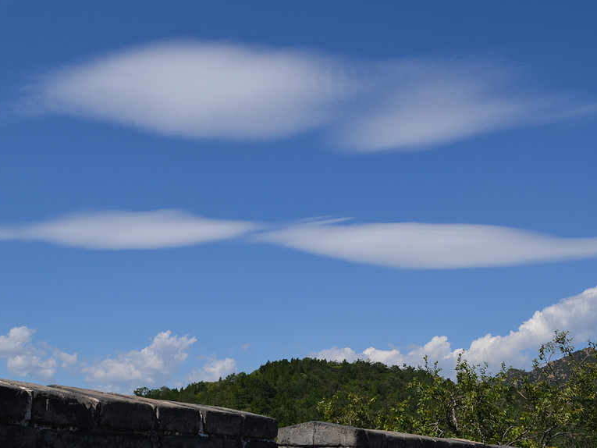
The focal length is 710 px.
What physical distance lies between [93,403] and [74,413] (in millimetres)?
98

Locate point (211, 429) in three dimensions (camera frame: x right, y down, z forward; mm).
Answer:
(-383, 910, 3106)

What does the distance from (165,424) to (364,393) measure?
104 ft

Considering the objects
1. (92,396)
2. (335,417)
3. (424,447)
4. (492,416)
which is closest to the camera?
(92,396)

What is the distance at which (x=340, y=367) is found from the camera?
6932cm

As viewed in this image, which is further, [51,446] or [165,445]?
[165,445]

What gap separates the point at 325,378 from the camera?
65.5 metres

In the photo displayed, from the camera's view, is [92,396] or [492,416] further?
[492,416]

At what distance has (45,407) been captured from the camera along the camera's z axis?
7.85ft

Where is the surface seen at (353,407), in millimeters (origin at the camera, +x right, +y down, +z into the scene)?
(1817, 6163, 23790)

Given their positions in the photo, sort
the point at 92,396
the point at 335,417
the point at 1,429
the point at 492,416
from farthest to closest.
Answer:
the point at 335,417, the point at 492,416, the point at 92,396, the point at 1,429

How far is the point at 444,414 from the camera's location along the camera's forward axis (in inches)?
834

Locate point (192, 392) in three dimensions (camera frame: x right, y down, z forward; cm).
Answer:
(-1137, 1803, 7514)

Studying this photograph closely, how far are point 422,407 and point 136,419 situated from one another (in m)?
19.9

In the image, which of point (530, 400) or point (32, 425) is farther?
point (530, 400)

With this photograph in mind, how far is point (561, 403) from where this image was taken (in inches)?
846

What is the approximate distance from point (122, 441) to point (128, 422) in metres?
0.07

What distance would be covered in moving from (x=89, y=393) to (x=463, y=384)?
19801 millimetres

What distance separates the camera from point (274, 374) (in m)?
70.5

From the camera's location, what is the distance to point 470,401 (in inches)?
812

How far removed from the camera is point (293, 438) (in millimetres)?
4435

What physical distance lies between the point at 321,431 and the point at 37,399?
7.66 ft

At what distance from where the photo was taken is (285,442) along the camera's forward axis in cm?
448
